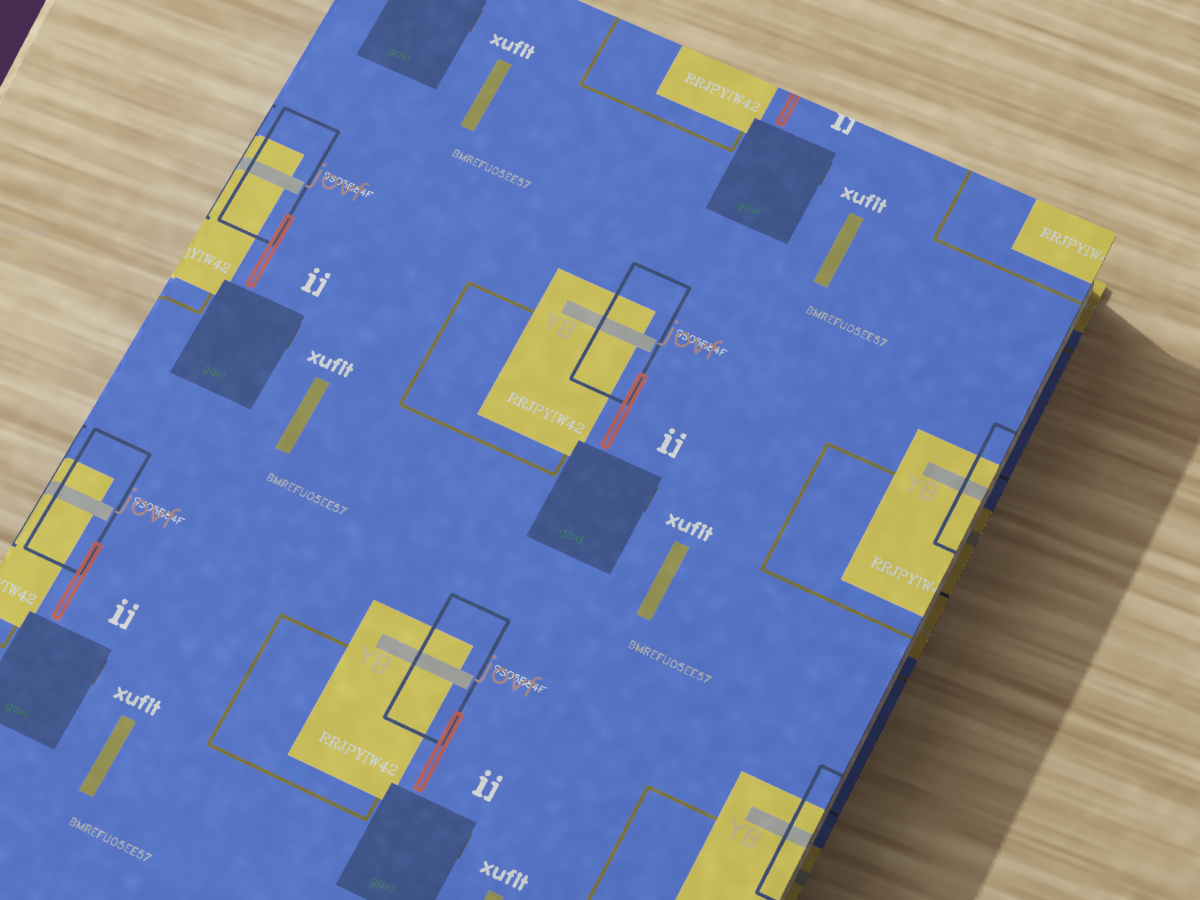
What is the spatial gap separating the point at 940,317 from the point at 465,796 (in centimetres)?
10.4

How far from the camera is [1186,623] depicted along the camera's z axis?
0.698 meters

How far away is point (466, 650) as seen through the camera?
67.8 cm

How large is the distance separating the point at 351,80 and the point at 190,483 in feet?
0.235

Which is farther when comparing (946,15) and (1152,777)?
(946,15)

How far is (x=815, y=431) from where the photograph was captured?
0.691 meters

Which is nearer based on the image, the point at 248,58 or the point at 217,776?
the point at 217,776

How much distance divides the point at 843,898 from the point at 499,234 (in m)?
0.114

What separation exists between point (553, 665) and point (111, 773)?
66mm

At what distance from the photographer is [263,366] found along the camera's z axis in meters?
0.697

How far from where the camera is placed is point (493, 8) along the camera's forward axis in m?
0.721

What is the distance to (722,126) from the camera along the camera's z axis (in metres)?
0.712

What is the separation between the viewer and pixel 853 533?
0.684 meters

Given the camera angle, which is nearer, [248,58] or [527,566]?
[527,566]

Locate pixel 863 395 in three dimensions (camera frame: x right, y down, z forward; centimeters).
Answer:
(4.0, -0.8, 69.3)

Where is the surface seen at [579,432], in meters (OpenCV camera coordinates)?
(-0.003, -0.003, 0.692)

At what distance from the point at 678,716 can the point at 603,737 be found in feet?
0.037

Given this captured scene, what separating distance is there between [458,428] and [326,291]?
0.101 ft

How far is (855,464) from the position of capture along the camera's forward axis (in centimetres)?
68.9

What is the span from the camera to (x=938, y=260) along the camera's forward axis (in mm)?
702

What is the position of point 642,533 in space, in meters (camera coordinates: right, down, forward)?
(0.006, 0.012, 0.685)
